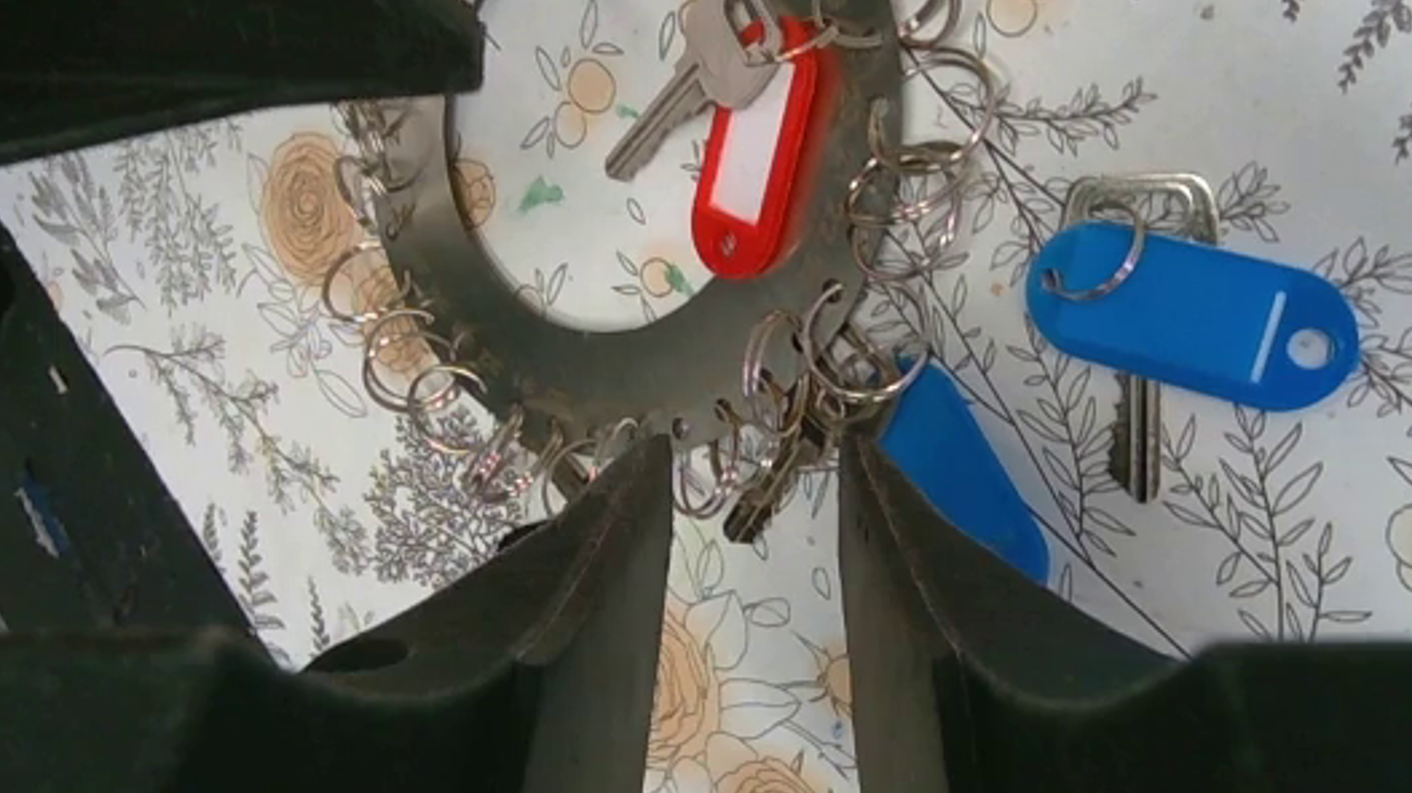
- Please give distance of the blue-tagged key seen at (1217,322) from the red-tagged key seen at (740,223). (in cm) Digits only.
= 8.4
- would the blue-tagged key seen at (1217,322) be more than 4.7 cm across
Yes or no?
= No
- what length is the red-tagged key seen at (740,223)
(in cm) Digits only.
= 3.7
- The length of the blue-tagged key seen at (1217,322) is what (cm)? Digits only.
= 4.9
